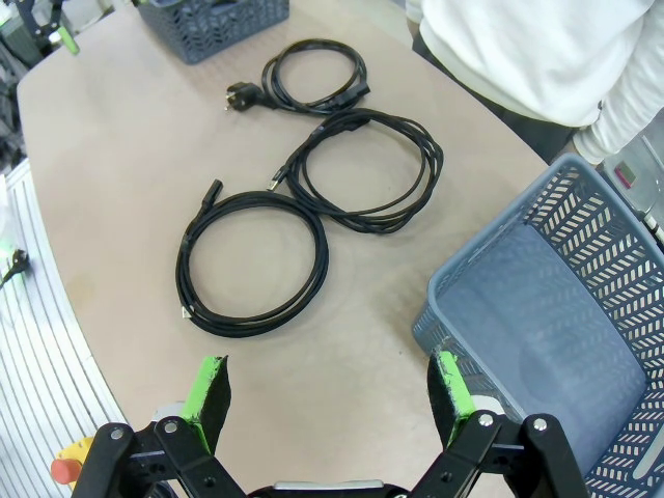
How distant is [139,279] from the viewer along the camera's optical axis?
392 mm

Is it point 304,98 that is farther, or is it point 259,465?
point 304,98

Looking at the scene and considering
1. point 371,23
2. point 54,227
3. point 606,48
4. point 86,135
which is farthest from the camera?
point 371,23

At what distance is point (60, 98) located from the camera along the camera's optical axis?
0.510m

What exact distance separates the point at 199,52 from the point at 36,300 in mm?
515

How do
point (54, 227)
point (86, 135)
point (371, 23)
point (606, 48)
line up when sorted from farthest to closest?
point (371, 23), point (86, 135), point (54, 227), point (606, 48)

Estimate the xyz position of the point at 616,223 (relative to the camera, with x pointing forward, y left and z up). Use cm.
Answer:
(29.4, -28.0, 3.3)

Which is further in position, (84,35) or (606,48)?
(84,35)

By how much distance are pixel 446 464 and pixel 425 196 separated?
351mm

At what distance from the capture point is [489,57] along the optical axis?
0.423 meters

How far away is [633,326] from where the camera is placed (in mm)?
333

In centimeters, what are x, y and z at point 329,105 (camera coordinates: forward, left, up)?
(45.4, 0.4, 19.4)

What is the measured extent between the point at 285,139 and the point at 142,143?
0.205 metres

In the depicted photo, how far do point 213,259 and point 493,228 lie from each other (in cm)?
28.7

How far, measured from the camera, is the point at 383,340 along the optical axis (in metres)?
0.370

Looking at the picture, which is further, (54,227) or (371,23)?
(371,23)

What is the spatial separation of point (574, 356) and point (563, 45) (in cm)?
36.8

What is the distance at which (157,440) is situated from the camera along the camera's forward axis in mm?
87

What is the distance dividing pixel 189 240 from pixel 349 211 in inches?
7.14

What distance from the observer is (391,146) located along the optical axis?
1.477ft

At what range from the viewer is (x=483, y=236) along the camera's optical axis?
10.62 inches

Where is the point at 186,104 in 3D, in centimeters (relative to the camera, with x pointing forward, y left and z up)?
(48.3, 21.1, 22.1)

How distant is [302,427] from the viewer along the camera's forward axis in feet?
1.116
